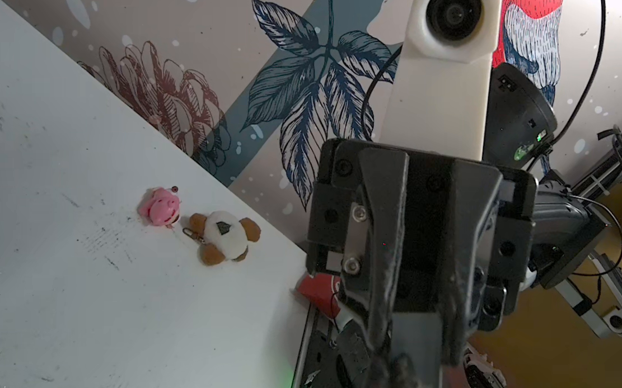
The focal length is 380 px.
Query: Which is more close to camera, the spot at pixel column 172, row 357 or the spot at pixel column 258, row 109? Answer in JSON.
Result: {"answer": "spot at pixel column 172, row 357"}
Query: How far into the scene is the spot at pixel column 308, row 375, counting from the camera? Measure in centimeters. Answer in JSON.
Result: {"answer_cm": 54.6}
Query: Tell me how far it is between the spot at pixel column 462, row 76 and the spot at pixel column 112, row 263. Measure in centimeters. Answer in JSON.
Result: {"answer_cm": 45.3}
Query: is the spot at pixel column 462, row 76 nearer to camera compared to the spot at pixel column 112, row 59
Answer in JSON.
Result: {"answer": true}
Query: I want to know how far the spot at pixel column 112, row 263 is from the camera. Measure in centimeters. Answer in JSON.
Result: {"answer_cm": 48.7}
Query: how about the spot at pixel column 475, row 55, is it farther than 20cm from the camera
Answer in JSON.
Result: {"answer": false}
